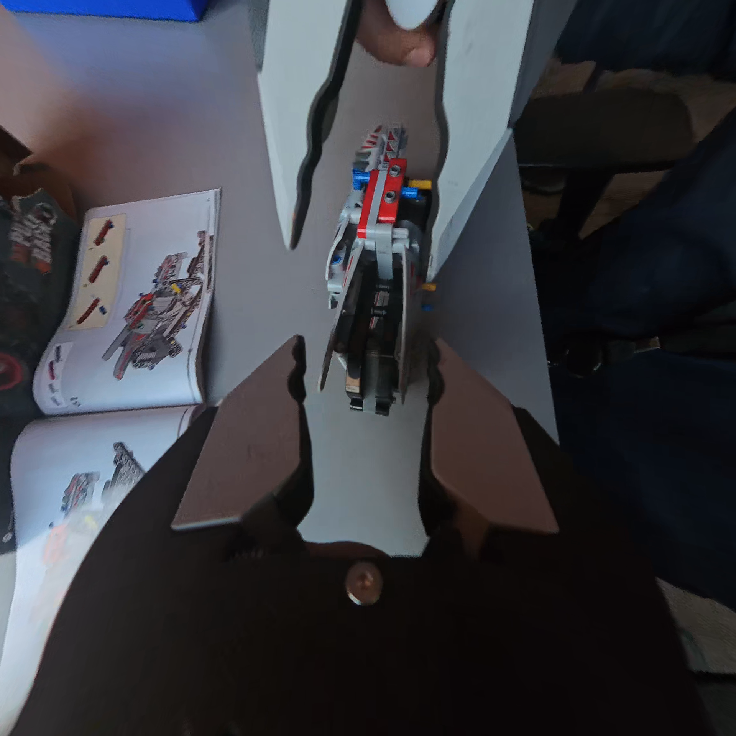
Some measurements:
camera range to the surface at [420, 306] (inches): 7.6
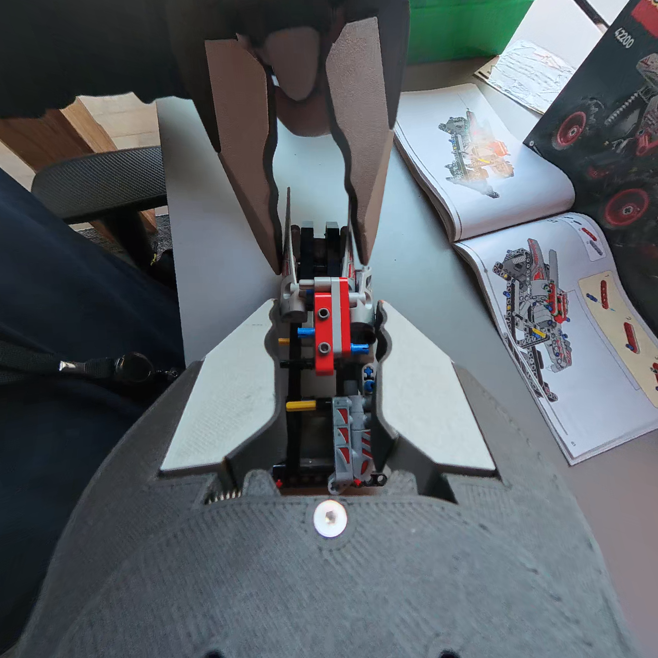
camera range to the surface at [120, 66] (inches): 8.6
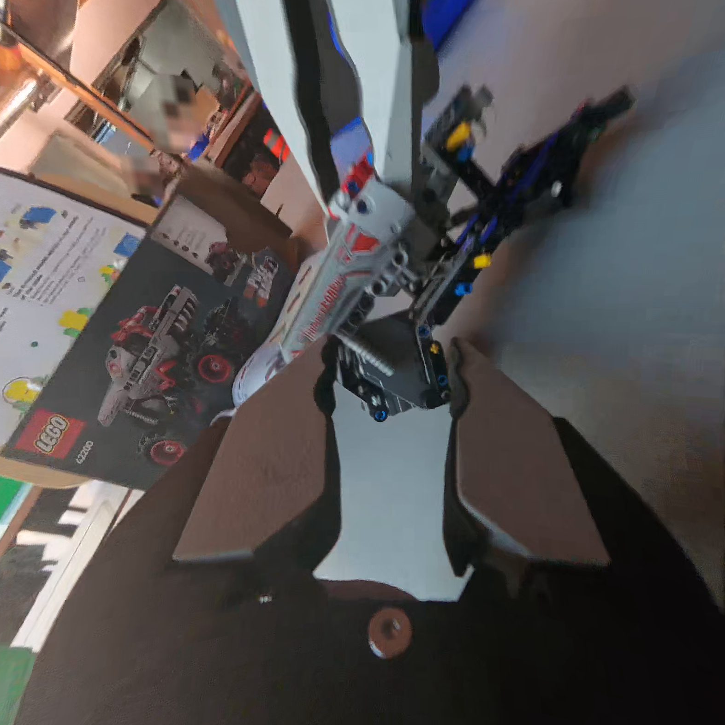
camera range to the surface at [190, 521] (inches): 2.8
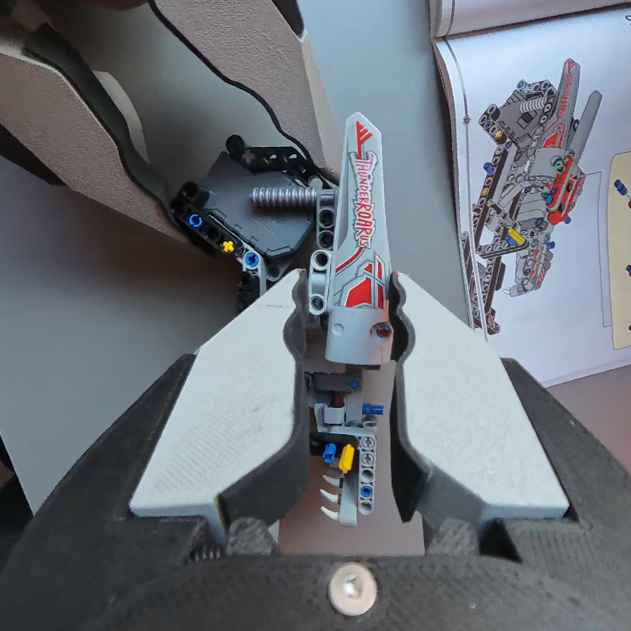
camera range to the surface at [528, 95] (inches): 7.0
